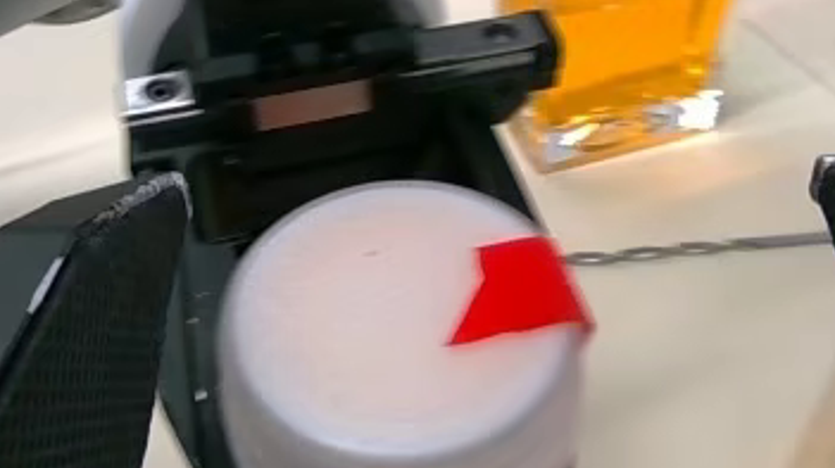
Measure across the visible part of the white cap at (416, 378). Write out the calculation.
True size: about 3.4 cm
Edge pixels: (222, 378), (579, 378)
Size in pixels = 579 - 222 = 357 px
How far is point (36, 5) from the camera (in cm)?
23.0
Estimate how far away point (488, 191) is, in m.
0.147
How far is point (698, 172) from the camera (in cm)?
40.1
